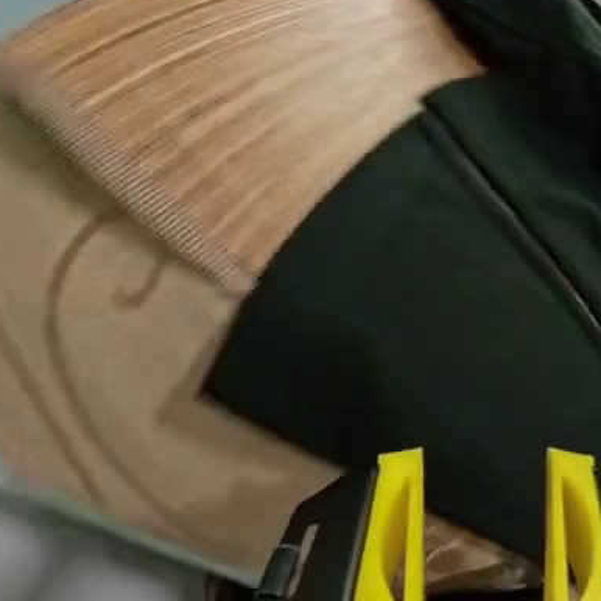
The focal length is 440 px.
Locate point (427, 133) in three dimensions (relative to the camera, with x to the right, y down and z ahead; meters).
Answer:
(0.096, -0.148, 0.372)

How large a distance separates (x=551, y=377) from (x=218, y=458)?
268mm

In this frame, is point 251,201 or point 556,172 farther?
point 556,172

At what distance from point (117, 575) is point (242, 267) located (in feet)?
2.35

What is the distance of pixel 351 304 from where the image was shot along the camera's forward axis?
0.832ft

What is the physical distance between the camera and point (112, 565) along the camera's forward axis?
2.258ft

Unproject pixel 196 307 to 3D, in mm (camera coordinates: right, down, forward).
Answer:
(-52, 1, 233)

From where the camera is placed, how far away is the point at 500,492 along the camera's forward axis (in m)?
0.24

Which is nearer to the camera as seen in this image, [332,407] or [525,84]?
[332,407]

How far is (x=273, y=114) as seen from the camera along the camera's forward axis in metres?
0.29

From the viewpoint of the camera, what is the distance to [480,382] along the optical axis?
27.7 centimetres

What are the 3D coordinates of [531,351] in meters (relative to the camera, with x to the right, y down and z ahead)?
(0.183, 0.034, 0.322)

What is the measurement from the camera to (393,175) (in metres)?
0.32

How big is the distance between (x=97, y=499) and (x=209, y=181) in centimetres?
21.9

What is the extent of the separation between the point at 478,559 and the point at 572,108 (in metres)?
0.61

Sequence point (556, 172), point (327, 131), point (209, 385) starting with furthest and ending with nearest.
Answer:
1. point (556, 172)
2. point (327, 131)
3. point (209, 385)

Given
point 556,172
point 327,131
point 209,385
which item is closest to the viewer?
point 209,385

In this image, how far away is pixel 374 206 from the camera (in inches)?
11.75

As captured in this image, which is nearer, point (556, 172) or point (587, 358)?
point (587, 358)

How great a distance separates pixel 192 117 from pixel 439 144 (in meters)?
0.21

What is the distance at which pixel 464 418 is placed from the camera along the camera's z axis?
0.26 meters

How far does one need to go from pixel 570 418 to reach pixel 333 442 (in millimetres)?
220

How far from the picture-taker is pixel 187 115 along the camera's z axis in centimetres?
25.0
